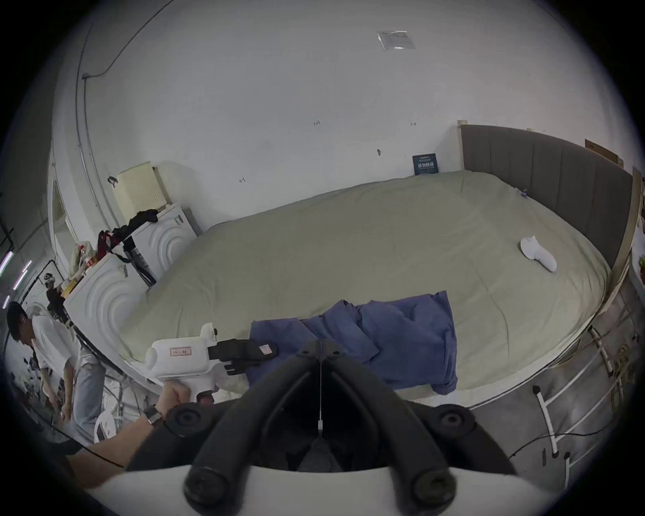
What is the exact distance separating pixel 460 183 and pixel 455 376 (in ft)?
2.985

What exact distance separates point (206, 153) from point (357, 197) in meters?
1.170

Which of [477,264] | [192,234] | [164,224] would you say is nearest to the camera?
[477,264]

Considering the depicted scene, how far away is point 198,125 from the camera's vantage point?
3.248 feet

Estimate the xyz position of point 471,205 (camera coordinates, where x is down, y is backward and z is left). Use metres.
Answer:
(-0.198, -0.552, -0.553)

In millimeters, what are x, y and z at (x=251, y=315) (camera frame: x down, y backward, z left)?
(143, -442, 178)

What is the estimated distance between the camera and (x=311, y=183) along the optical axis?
4.008ft

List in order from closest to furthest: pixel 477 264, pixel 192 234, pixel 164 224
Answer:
pixel 477 264 < pixel 164 224 < pixel 192 234

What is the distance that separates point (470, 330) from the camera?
25.5 centimetres

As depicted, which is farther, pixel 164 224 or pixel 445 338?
pixel 164 224

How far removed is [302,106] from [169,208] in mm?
1212

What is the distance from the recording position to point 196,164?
1.171 metres

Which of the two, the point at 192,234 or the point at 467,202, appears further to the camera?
the point at 192,234

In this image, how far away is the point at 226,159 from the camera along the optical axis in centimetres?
115.4

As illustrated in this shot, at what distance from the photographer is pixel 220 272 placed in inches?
26.48

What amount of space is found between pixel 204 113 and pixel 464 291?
67.76 inches

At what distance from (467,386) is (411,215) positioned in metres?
0.559

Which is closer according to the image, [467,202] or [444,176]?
[467,202]

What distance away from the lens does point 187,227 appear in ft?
4.323

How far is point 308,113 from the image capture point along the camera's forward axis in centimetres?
95.6

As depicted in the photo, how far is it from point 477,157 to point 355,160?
0.763 metres

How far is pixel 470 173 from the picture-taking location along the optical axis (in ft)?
2.635

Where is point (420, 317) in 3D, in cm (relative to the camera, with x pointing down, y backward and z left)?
(9.4, -26.7, -15.4)
